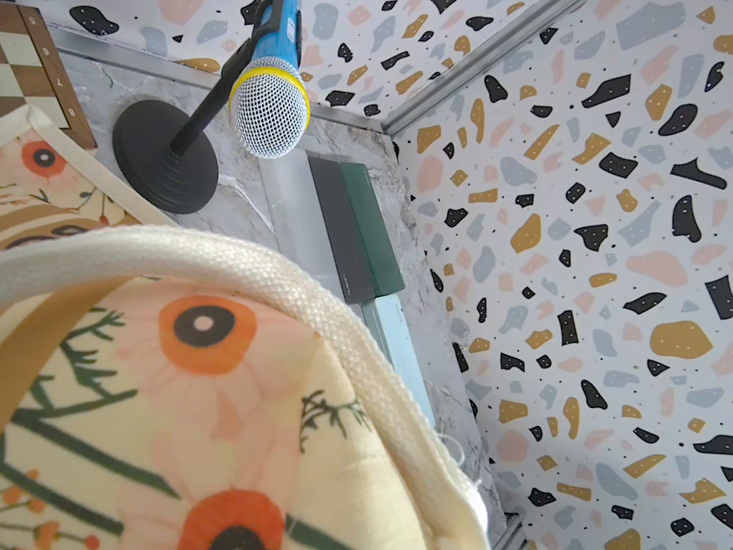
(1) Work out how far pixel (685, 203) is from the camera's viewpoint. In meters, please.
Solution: Maybe 0.710 meters.
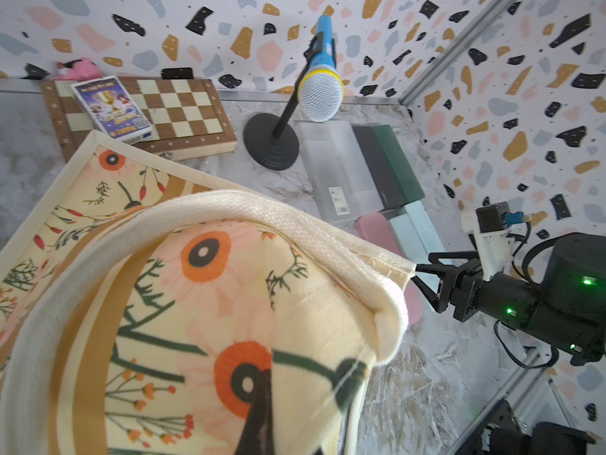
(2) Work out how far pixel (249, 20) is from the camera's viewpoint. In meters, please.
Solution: Maybe 0.431 meters.
